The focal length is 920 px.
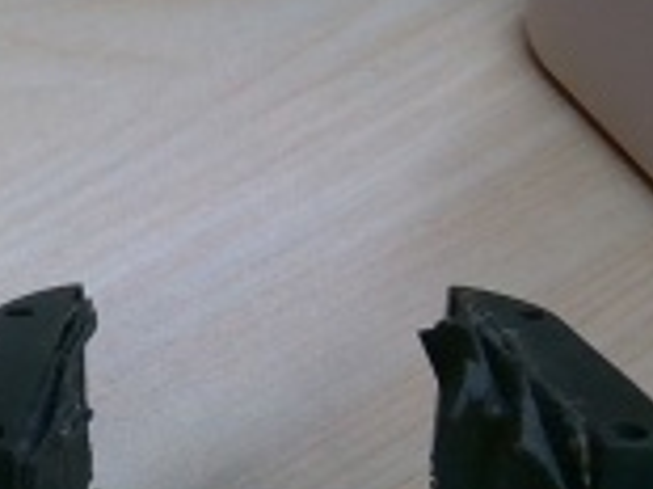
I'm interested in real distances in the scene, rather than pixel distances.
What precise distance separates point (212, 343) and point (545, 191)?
0.069 metres

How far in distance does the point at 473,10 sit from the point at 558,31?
0.021m

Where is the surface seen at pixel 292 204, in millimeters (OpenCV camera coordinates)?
(-6, -7, 158)

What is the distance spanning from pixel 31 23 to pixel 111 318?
0.210ft

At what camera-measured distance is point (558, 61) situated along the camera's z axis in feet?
0.600

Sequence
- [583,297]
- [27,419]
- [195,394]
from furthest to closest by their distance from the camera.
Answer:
[583,297] > [195,394] > [27,419]

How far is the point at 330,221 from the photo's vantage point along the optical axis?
15.8cm

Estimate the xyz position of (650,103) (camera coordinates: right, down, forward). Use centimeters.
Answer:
(5.5, -2.4, 16.9)

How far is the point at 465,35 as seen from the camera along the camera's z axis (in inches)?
7.48

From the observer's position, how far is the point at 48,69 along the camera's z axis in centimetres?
16.3

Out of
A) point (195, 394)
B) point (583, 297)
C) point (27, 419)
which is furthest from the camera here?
point (583, 297)

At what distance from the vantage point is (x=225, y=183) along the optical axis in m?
0.158

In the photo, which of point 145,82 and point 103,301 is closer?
point 103,301

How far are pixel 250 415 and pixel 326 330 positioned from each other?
0.019 m

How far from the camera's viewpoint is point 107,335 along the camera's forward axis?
0.450 feet

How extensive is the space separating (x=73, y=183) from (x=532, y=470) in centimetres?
9.6

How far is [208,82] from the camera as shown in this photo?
16.9 centimetres

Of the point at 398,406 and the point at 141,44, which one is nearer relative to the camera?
the point at 398,406

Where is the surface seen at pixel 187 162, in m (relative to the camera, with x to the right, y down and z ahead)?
(-0.024, -0.014, 0.159)

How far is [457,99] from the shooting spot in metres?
0.181

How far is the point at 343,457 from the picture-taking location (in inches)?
5.33

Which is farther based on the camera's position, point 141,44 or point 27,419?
point 141,44
